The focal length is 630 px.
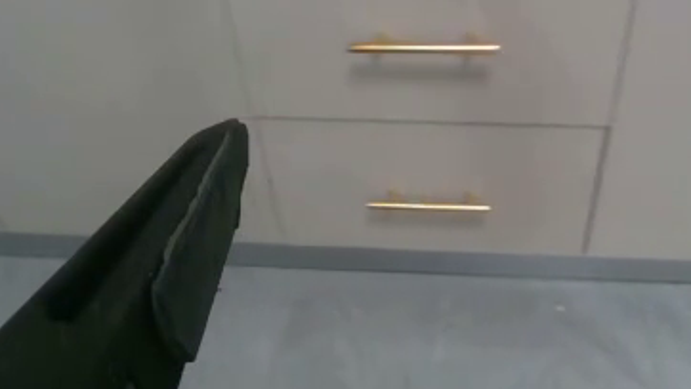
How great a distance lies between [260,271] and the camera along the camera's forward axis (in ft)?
3.150

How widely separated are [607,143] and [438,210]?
0.690 ft

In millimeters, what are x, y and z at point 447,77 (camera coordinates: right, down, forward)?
(105, -120, 633)

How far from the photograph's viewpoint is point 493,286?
880 mm

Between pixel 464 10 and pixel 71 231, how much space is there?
2.057ft

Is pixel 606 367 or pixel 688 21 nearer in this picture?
pixel 688 21

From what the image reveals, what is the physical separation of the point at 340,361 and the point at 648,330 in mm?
407

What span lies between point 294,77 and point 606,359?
1.710 ft

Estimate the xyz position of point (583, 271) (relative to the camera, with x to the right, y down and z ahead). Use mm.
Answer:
(337, 112, 861)

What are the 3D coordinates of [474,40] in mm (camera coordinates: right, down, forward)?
(127, -151, 601)

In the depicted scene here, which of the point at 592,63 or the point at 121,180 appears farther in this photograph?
the point at 121,180

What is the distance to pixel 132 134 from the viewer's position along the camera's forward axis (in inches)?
30.42

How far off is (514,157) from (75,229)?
601 mm

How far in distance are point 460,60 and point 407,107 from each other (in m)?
0.083

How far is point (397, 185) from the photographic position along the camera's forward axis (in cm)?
74.8

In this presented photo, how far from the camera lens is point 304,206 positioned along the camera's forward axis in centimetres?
80.3

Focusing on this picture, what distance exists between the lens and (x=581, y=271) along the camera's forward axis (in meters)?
0.861

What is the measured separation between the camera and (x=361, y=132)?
70.2 cm

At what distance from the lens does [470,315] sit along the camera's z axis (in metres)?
0.851

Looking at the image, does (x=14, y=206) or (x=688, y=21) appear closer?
(x=688, y=21)

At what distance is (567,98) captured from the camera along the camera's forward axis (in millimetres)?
623
